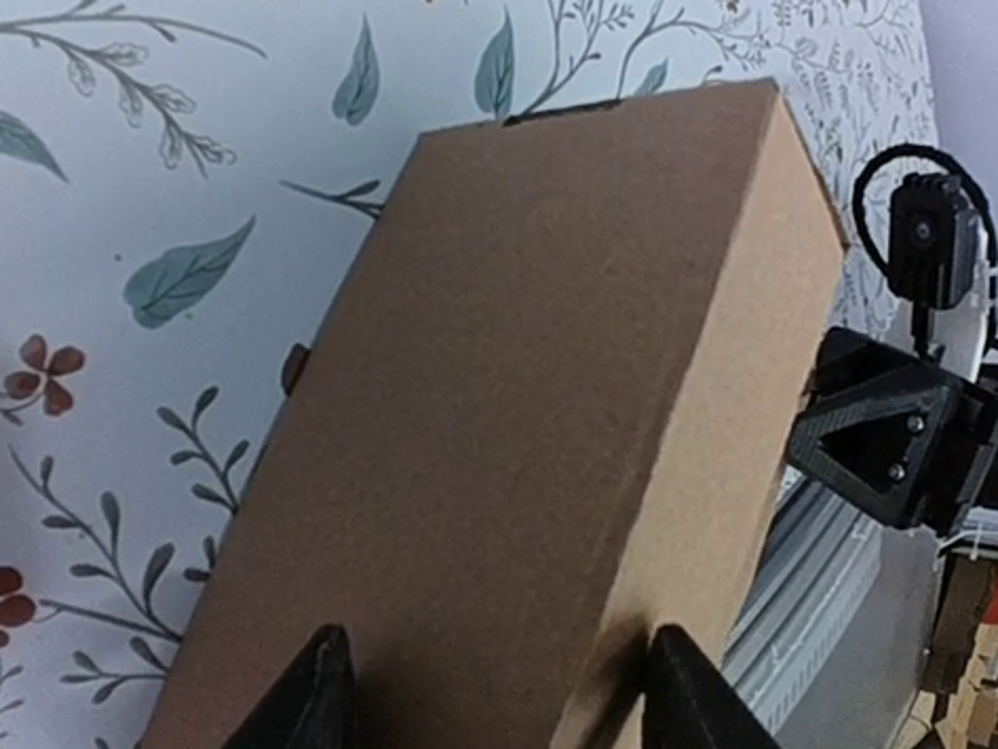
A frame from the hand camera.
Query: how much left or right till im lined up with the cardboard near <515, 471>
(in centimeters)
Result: right: 0.2cm
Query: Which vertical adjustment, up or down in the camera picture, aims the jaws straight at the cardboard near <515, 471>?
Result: up
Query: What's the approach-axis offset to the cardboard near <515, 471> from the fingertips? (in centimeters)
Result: ~2.0cm
